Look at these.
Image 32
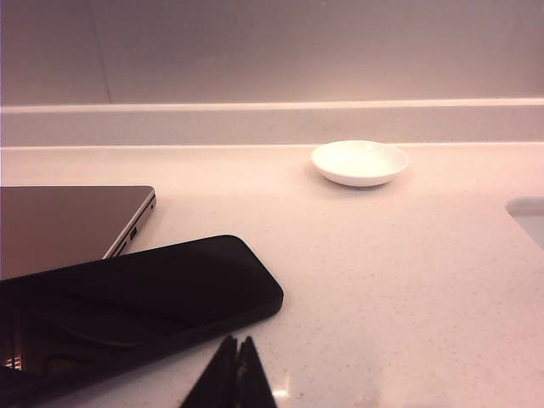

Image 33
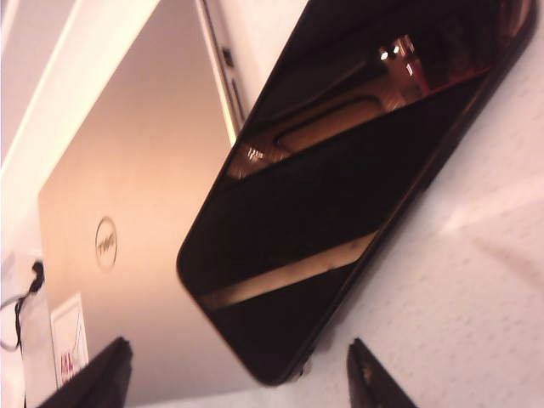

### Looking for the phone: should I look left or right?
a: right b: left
a

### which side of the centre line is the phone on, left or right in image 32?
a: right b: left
b

